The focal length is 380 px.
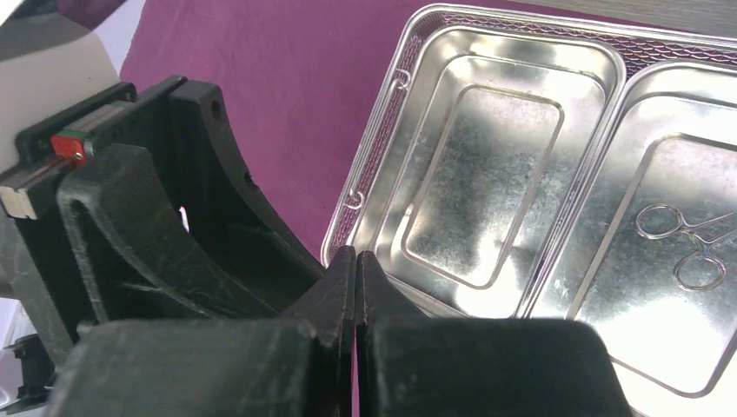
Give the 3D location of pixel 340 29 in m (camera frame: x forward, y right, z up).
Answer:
(0.433, -0.027, 0.212)

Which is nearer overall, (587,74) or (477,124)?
(587,74)

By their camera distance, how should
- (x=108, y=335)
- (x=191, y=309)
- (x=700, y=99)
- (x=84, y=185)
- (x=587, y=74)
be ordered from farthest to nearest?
(x=587, y=74) > (x=700, y=99) > (x=191, y=309) > (x=84, y=185) > (x=108, y=335)

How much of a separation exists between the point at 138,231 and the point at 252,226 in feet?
0.20

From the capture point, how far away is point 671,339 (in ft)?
0.88

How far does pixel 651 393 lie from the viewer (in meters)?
0.27

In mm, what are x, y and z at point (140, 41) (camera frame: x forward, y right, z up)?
(629, -378, 291)

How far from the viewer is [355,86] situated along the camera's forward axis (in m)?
0.42

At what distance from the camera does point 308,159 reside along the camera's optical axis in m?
0.44

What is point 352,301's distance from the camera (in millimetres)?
93

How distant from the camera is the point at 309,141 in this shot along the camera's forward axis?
1.439ft

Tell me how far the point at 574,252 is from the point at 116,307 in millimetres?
308

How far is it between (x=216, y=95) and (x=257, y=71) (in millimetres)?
383

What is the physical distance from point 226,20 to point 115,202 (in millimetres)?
533

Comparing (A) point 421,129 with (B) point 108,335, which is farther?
(A) point 421,129

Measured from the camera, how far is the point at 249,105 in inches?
19.30

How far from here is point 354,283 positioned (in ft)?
0.35
